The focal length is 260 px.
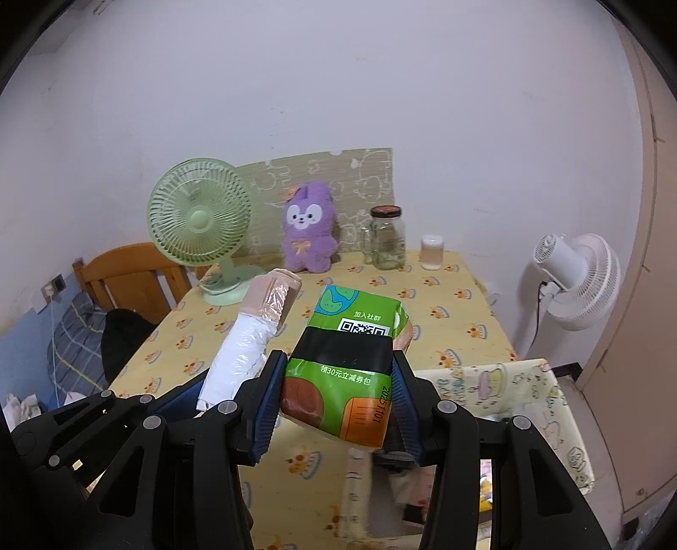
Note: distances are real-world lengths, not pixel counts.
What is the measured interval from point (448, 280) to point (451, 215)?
0.706 feet

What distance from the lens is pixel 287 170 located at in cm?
61.9

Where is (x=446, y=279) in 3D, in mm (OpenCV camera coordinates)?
(242, -26, 539)

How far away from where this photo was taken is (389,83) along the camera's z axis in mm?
476

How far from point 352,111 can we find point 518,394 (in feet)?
2.138

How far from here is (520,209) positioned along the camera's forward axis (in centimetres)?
59.0

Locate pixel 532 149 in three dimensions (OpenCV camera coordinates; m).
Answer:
(0.546, -0.397, 0.492)

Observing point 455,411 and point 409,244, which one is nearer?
point 455,411

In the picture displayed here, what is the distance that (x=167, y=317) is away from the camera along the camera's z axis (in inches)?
20.70

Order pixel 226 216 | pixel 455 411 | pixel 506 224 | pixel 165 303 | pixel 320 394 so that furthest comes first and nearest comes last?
pixel 165 303
pixel 506 224
pixel 226 216
pixel 320 394
pixel 455 411

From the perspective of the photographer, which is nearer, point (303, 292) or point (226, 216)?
point (226, 216)

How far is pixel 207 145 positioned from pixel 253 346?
2.336 ft

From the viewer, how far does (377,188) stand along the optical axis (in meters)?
0.625

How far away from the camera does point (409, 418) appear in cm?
7.9

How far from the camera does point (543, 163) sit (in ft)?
1.649

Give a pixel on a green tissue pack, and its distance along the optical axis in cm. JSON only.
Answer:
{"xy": [348, 363], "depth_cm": 10.8}

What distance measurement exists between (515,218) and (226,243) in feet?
2.485

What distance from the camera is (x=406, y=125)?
52.9cm
